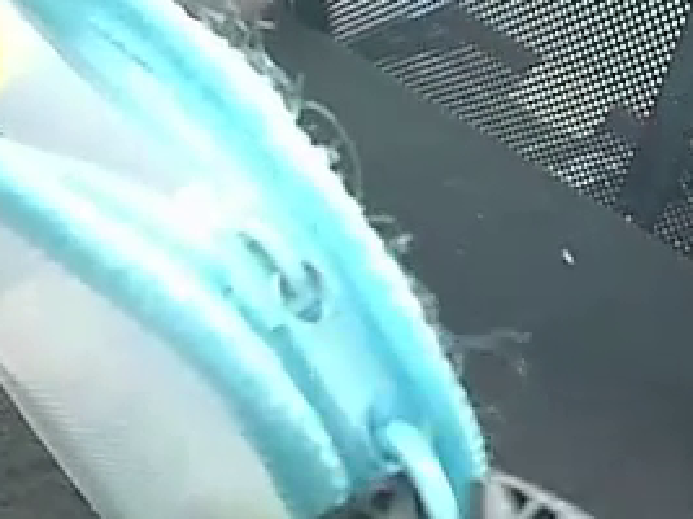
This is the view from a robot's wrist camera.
Query: In this picture, how far from the camera is pixel (587, 229) in mm? Roughly is fine.
Result: Approximately 479 millimeters
Query: From where the camera is, is pixel (460, 310) the more distant one compared to pixel (655, 517)?
Result: Yes
Query: Which is nearer in depth, pixel (1, 455) or pixel (463, 227)?
Result: Pixel (1, 455)
Query: camera to pixel (616, 258) distance pls
(Unit: mm) Roughly is fine.
Result: Approximately 466 millimeters
Query: I need the actual distance from pixel (655, 517) to pixel (1, 455), not the on-screen one. (Unit: mm) Roughly is fine.
Result: Approximately 189 millimeters
Query: Please tell me the depth of pixel (515, 206) as seen from the camera. (Unit: mm) Roughly is fine.
Result: Approximately 484 millimeters
Query: Length of the straight line joining pixel (587, 229) and pixel (515, 206) in mm? Roughly is fine.
Result: Approximately 32 millimeters
